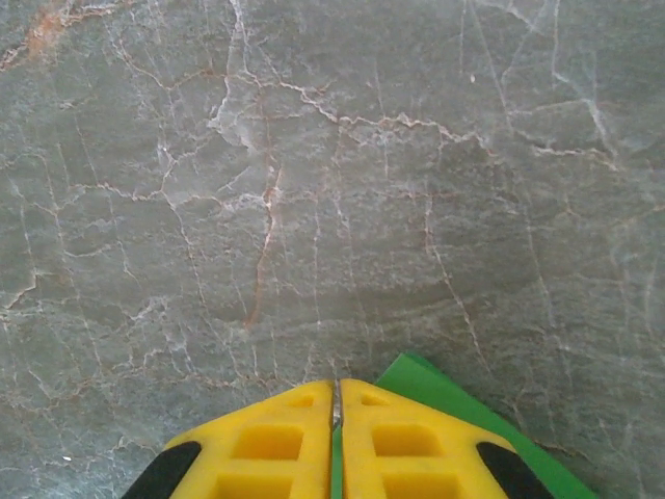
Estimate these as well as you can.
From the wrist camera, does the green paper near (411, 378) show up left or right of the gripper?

right

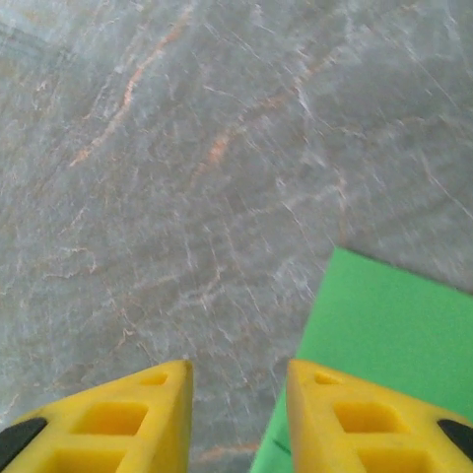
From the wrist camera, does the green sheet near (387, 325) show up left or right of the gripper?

right

